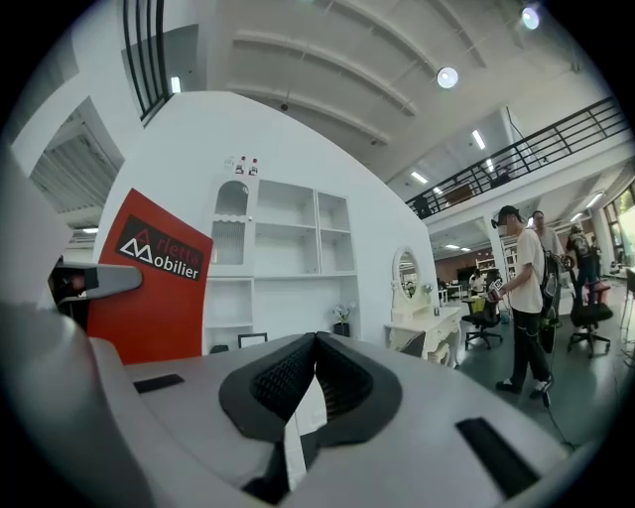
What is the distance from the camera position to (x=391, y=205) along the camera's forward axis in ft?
6.221

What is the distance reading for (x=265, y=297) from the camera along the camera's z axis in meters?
0.986

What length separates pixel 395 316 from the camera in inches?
54.70

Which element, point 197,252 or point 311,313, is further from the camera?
point 311,313

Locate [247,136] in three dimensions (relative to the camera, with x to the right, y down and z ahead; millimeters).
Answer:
(-690, -1175, 1139)

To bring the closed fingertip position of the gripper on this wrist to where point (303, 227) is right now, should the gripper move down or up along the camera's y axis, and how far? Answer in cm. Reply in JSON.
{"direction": "up", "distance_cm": 24.5}

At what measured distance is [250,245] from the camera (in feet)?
2.538

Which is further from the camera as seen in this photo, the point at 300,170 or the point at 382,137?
the point at 382,137

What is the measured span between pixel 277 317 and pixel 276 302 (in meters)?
0.112

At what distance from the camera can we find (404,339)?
3.731 feet

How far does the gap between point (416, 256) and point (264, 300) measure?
1.987 meters

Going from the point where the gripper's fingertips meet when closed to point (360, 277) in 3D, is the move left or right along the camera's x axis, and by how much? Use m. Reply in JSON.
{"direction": "right", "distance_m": 0.396}

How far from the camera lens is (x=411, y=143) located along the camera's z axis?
13.560ft

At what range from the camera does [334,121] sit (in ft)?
13.050

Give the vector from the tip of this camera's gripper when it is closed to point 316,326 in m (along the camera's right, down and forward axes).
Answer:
(-0.013, 0.483, 0.982)

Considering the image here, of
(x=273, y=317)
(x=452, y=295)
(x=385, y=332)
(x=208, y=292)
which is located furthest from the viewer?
(x=452, y=295)

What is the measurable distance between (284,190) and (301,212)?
255mm

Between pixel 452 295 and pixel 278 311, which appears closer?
pixel 278 311

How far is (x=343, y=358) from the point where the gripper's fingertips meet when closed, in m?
0.040

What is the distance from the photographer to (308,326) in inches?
41.87

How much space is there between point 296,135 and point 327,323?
1992 mm

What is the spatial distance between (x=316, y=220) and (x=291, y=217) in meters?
0.272

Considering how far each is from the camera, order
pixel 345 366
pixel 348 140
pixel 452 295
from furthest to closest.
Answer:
1. pixel 452 295
2. pixel 348 140
3. pixel 345 366

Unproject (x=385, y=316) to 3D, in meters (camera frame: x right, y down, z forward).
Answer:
(0.682, 0.601, 1.398)

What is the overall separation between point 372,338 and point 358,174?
6.233ft

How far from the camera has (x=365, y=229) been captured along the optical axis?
1526mm

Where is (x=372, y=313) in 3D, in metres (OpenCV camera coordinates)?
(0.512, 0.531, 1.330)
